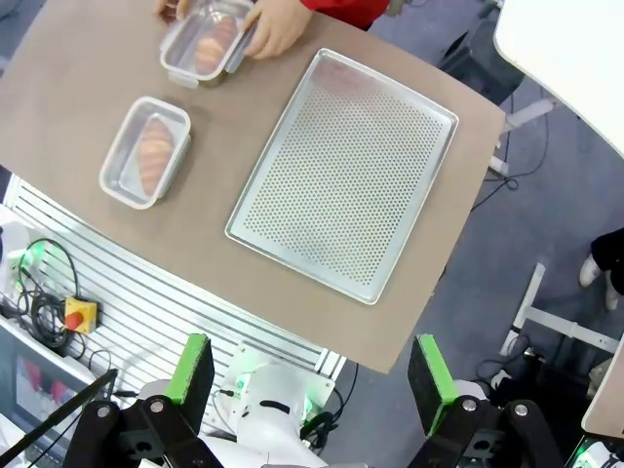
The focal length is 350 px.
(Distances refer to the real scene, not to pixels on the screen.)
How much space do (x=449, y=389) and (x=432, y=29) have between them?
1.948m

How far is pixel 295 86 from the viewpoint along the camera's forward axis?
62.8cm

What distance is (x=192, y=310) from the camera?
0.773m

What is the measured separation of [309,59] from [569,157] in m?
1.749

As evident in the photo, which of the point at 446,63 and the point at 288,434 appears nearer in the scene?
the point at 288,434

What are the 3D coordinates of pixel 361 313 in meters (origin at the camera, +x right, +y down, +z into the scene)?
(0.090, 0.135, 0.647)

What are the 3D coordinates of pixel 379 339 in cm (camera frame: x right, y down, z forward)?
(12.8, 18.9, 65.1)

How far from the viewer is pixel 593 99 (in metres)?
0.656

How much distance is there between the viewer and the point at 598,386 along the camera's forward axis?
1.165m

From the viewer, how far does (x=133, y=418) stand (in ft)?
0.273

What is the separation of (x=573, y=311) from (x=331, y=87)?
74.75 inches

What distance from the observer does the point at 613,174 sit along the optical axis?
160.1 cm

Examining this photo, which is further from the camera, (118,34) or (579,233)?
(579,233)

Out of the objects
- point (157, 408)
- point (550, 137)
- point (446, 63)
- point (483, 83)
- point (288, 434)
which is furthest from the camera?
point (550, 137)

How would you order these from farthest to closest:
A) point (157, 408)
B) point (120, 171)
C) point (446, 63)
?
1. point (446, 63)
2. point (120, 171)
3. point (157, 408)

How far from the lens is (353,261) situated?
2.105 ft

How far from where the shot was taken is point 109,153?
1.842 feet

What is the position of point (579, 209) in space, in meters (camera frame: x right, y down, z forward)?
(1.515, -0.182, 1.598)

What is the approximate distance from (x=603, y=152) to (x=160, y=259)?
235.9 cm

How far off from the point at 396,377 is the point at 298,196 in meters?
1.286

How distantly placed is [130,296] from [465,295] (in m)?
1.440

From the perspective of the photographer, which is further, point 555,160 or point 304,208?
point 555,160

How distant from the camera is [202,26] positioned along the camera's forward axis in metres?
0.610
